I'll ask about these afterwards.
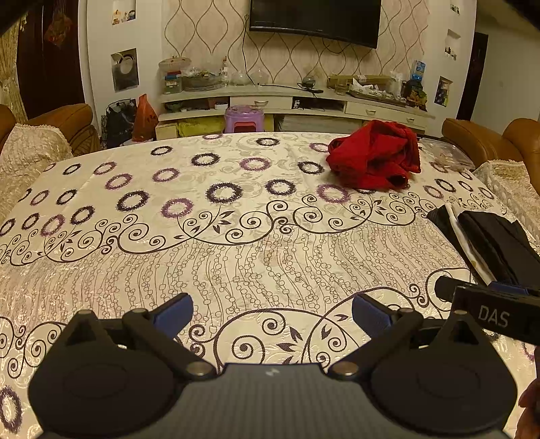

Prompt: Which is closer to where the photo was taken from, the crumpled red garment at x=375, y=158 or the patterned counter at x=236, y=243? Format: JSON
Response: {"value": "patterned counter"}

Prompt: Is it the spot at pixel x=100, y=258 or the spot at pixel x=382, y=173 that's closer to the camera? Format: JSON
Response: {"value": "spot at pixel x=100, y=258"}

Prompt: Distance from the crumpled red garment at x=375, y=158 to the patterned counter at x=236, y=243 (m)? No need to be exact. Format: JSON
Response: {"value_m": 0.34}

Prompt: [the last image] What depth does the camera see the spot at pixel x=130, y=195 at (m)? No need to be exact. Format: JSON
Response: {"value_m": 0.43}

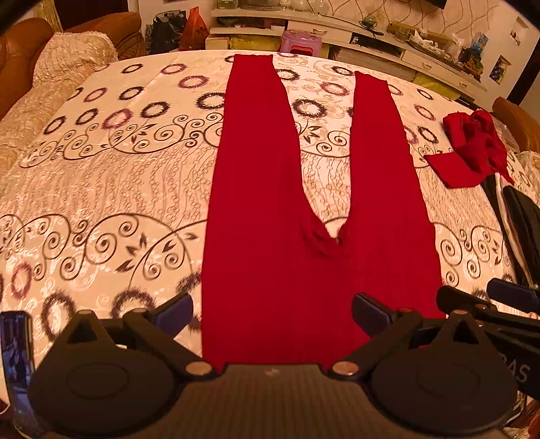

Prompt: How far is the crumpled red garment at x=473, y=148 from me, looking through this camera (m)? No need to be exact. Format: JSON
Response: {"value_m": 0.40}

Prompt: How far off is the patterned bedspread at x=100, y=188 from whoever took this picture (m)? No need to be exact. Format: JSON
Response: {"value_m": 0.30}

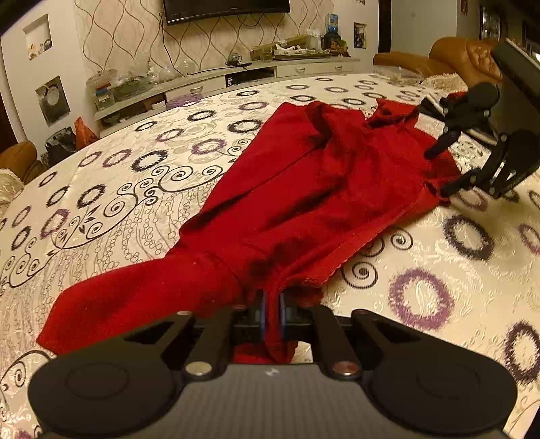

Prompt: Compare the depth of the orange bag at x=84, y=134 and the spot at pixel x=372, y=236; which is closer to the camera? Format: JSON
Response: {"value": "spot at pixel x=372, y=236"}

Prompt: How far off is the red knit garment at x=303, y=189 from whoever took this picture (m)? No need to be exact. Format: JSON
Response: {"value_m": 0.25}

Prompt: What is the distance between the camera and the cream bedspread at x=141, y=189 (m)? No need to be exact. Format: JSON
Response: {"value_m": 0.31}

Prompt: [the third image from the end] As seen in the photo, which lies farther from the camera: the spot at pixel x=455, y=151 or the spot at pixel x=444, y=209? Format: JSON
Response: {"value": "spot at pixel x=455, y=151"}

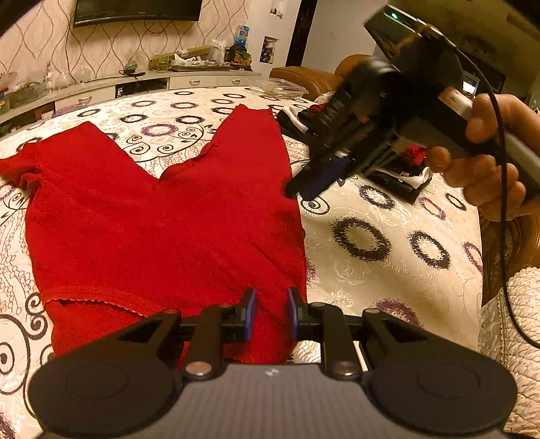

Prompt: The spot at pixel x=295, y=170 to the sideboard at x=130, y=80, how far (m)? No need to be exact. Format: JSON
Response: {"value_m": 1.79}

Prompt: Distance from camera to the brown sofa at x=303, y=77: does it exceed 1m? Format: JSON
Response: {"value": true}

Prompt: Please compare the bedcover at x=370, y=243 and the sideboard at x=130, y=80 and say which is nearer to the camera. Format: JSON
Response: {"value": "bedcover"}

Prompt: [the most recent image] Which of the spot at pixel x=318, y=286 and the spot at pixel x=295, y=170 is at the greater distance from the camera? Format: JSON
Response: {"value": "spot at pixel x=295, y=170"}

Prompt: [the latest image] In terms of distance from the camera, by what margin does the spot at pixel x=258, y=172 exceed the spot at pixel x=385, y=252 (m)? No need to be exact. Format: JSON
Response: {"value_m": 0.06}

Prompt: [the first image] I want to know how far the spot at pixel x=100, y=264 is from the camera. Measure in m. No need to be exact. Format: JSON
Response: {"value_m": 0.31}

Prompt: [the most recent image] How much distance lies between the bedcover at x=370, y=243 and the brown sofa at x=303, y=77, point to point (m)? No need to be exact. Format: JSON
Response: {"value_m": 1.48}

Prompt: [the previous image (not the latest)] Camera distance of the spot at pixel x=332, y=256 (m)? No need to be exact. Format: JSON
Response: {"value_m": 0.18}

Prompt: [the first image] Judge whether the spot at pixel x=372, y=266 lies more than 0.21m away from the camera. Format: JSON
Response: {"value": true}

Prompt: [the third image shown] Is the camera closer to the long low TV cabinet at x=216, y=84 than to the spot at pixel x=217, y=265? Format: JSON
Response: {"value": false}

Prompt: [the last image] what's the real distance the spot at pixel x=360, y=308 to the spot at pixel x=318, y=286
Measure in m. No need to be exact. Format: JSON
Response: {"value_m": 0.04}

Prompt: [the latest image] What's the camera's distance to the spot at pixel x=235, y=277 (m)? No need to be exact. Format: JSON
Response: {"value_m": 0.18}

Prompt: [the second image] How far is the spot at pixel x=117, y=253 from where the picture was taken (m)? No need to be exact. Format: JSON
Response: {"value_m": 0.25}

